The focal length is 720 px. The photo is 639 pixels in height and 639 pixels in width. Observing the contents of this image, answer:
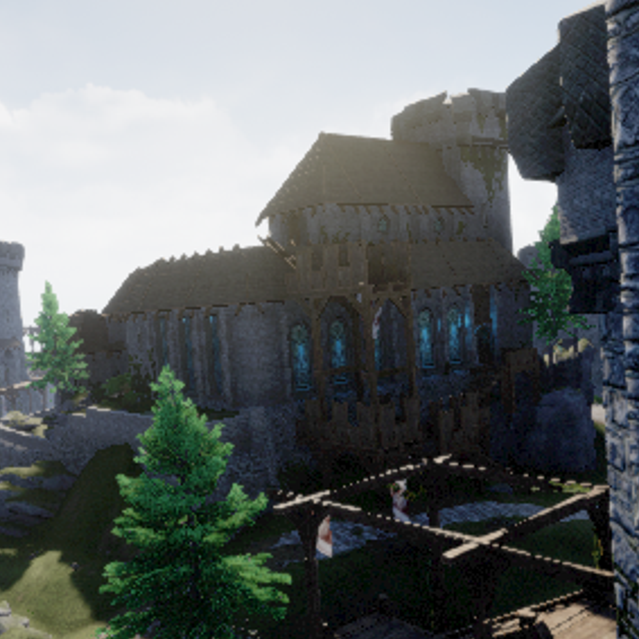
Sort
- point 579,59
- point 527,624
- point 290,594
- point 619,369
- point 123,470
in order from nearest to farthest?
1. point 579,59
2. point 619,369
3. point 527,624
4. point 290,594
5. point 123,470

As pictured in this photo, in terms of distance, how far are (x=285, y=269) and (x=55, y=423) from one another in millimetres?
23562

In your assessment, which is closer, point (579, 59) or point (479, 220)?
point (579, 59)

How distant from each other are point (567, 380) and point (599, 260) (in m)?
47.0

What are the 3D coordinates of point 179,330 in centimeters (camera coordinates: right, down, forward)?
(-894, 76, 4461)

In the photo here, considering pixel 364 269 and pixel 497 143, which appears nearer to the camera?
pixel 364 269

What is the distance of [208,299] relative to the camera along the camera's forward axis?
4188 centimetres

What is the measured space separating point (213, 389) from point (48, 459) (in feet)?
55.2

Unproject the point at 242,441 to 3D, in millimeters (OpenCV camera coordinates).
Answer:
(-4214, 6503, 37852)

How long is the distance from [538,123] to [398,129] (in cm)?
4889

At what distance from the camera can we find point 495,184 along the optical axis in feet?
198

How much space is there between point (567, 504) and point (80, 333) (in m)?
46.7

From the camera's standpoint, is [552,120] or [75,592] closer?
[552,120]

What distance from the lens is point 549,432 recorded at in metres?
51.8

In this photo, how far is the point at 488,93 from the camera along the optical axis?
58034mm

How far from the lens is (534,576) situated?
108 feet

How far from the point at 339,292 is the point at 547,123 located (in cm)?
2342

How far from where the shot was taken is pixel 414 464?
26036 mm

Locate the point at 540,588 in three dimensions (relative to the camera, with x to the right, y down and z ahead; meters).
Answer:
(9.44, 11.74, 32.21)

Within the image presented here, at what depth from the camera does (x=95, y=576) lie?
34.2m

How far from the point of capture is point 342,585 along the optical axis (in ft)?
96.2

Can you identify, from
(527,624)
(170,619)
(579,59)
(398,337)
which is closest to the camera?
(579,59)

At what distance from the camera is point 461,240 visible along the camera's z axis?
5674cm
